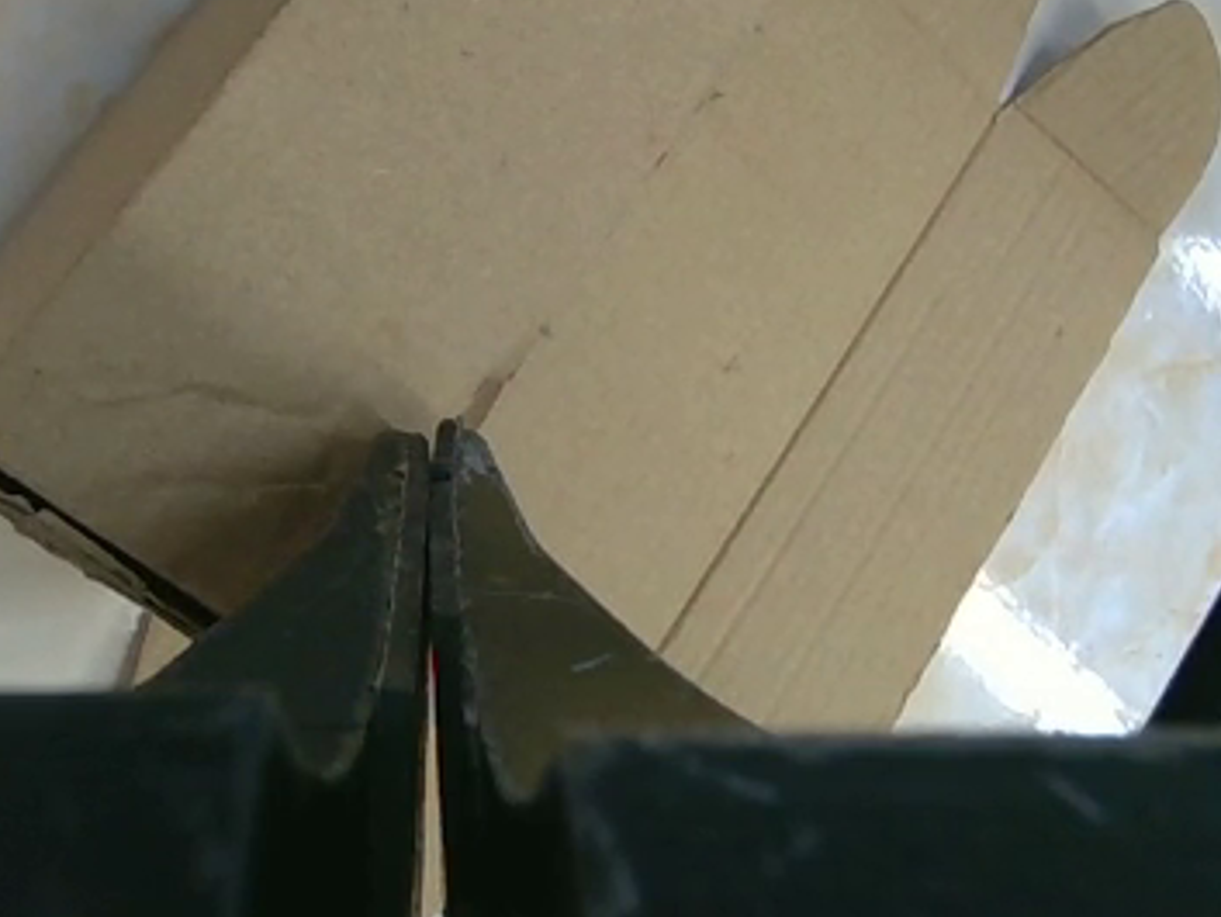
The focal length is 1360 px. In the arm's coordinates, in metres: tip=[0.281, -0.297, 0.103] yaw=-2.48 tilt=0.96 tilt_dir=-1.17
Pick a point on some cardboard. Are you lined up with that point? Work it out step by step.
Cardboard: pixel (586, 133)
Going straight down, the gripper lands at: (259, 426)
Offset right in the picture ≈ 0.018 m
Offset up in the picture ≈ 0.038 m
Picture right, in the arm's axes = (cos(yaw), sin(yaw)) = (cos(-2.48), sin(-2.48)) = (-0.789, -0.614)
Picture up, in the arm's axes = (-sin(yaw), cos(yaw)) = (0.614, -0.789)
Move = offset right * picture right + offset up * picture up = 0.018 * (-0.789, -0.614) + 0.038 * (0.614, -0.789) = (0.009, -0.041) m
New position = tip + move = (0.281, -0.297) + (0.009, -0.041) = (0.290, -0.338) m
Distance to move = sqrt(0.009^2 + (-0.041)^2) = 0.042 m
Lined up (within 0.02 m)? 0.042 >= 0.02, so no
